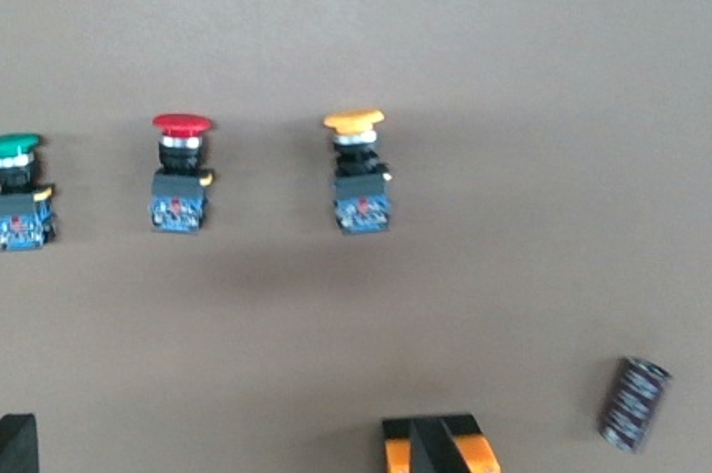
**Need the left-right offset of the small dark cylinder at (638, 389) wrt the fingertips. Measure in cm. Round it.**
Right by 28 cm

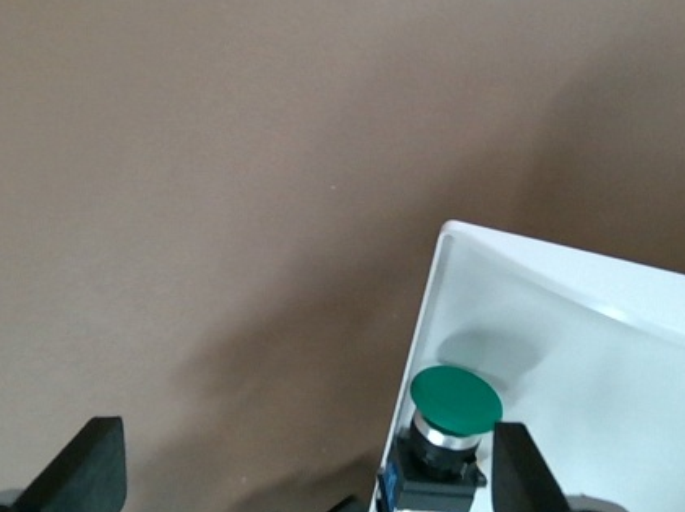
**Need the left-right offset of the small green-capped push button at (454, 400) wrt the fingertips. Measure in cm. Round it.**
Right by 5 cm

